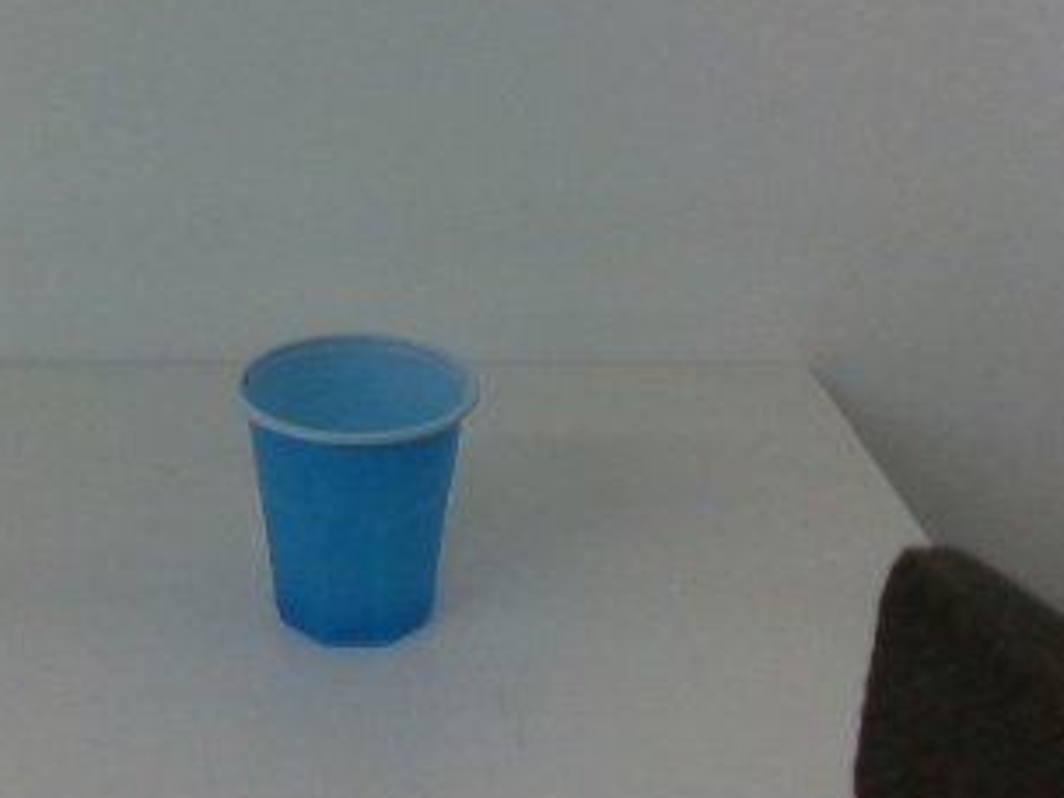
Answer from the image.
So how long's the cup? Use centimetres. Answer in a sentence.
Answer:
It's 9.5 cm long.
Determine whether the cup is narrower than 8 cm. (Y/N)
Answer:
Y
Could you estimate how far the cup is from the camera? Use centimetres. Tell me briefly.
Answer:
Approximately 45.0 cm.
